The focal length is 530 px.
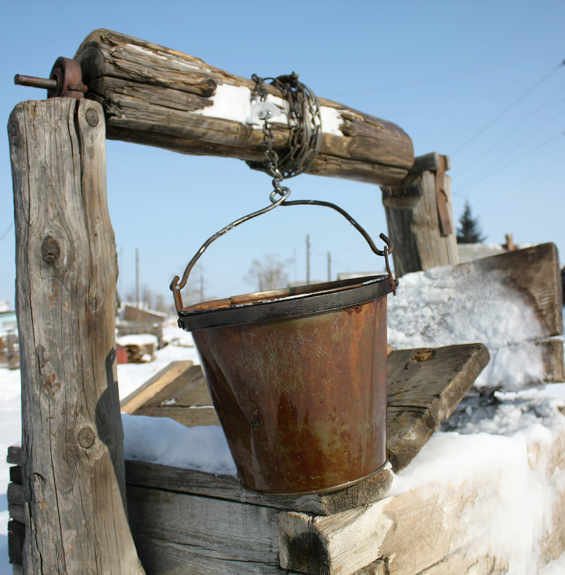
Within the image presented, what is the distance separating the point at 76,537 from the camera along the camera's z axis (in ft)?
5.63

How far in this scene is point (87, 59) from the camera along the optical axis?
2.03m

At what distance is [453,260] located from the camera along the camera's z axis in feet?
12.0

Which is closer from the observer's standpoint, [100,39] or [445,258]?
[100,39]

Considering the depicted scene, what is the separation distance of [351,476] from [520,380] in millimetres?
1542

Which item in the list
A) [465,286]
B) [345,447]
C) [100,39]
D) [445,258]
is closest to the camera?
[345,447]

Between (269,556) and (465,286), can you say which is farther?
(465,286)

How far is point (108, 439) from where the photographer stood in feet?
5.98

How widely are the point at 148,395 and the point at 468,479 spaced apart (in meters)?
1.92

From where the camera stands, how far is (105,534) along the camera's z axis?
5.78 feet

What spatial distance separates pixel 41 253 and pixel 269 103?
1.27 meters

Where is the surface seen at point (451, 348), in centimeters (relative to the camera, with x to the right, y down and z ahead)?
(77, 28, 241)

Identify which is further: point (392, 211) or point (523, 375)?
point (392, 211)

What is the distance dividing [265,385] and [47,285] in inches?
33.7

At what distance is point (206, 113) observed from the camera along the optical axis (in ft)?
7.52

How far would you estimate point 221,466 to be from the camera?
182cm

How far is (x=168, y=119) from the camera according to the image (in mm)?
2170

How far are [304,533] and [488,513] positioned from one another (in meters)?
0.96

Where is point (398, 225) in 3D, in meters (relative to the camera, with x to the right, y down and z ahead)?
(0.82, -0.44, 3.71)

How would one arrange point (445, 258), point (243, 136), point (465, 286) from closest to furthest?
point (243, 136) → point (465, 286) → point (445, 258)

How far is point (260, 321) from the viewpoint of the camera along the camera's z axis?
1382 millimetres

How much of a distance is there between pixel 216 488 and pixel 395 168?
2.30m

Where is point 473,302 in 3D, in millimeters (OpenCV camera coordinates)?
(1083, 87, 2986)
